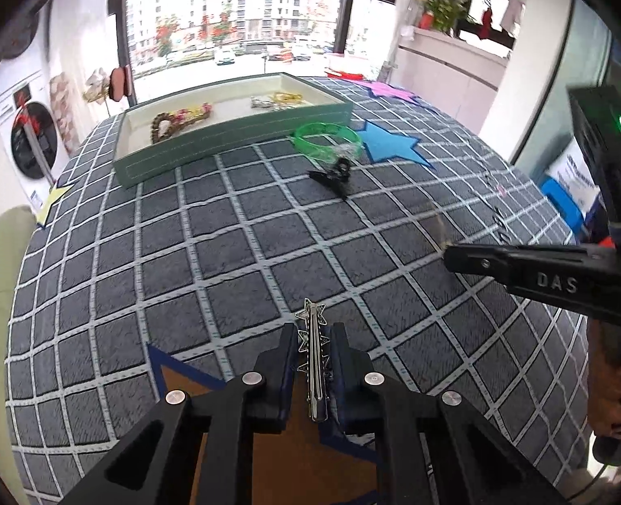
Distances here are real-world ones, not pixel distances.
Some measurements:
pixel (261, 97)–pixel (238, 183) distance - 25cm
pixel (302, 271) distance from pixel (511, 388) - 17cm
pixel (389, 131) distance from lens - 32cm
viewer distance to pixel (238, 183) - 21cm
